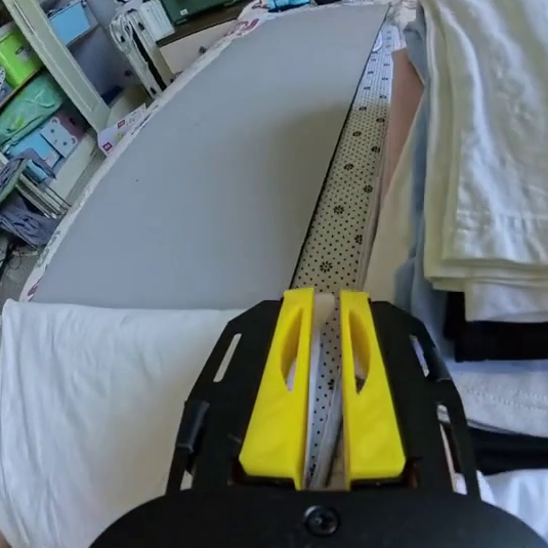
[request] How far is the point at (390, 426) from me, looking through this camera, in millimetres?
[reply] It's about 61 millimetres away.
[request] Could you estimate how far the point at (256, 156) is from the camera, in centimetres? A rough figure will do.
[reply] Close to 40 centimetres.
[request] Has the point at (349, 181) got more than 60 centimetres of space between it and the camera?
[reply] Nope
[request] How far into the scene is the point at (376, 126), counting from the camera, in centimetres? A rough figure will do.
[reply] Looks like 36 centimetres.
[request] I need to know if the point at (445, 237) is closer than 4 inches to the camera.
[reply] Nope
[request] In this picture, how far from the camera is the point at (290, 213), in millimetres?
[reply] Roughly 321 millimetres.
